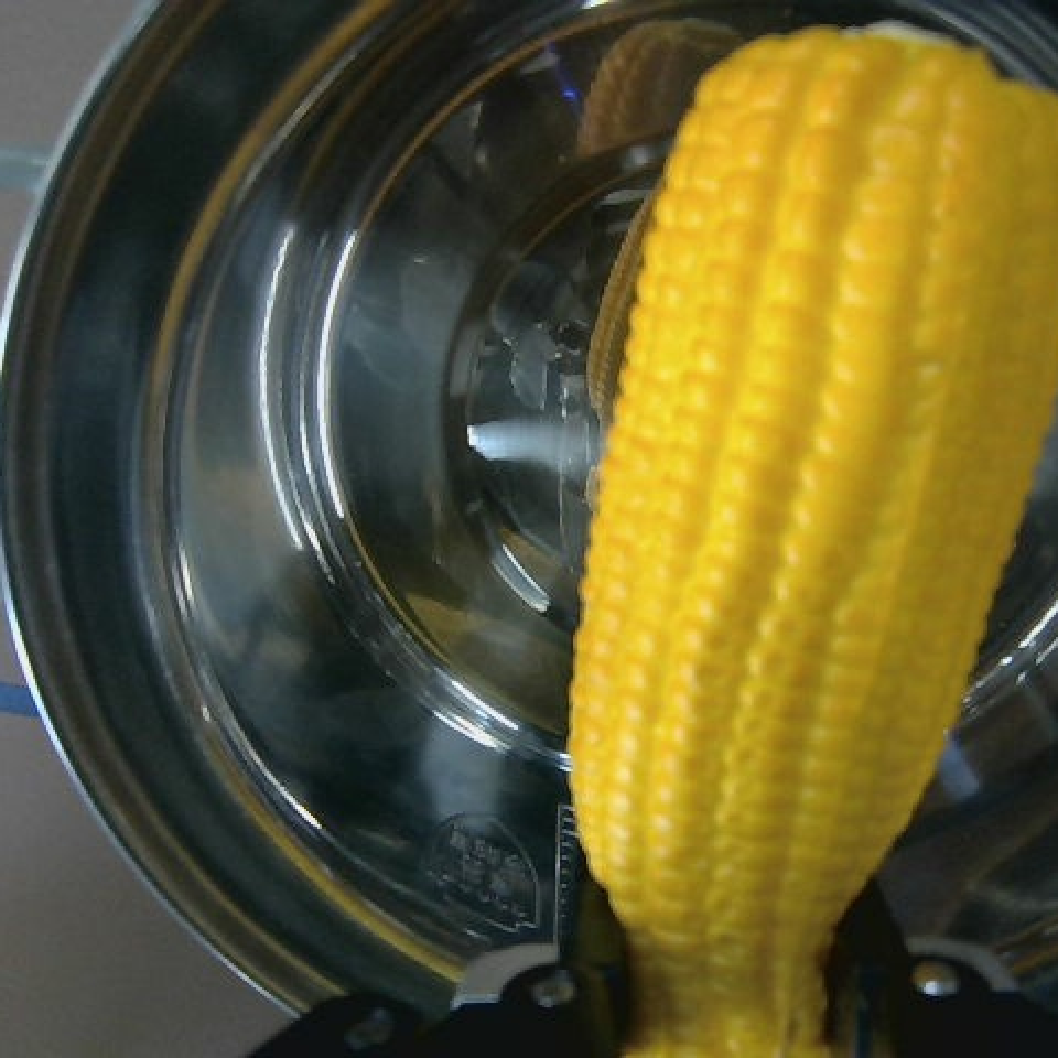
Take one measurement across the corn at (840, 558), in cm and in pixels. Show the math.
Real size ≈ 4.7 cm
Edge pixels: (601, 504), (990, 593)
Size in the image = √((990 - 601)² + (593 - 504)²) = 399 px
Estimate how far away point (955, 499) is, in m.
0.112
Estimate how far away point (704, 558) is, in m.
0.113
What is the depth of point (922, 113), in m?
0.101
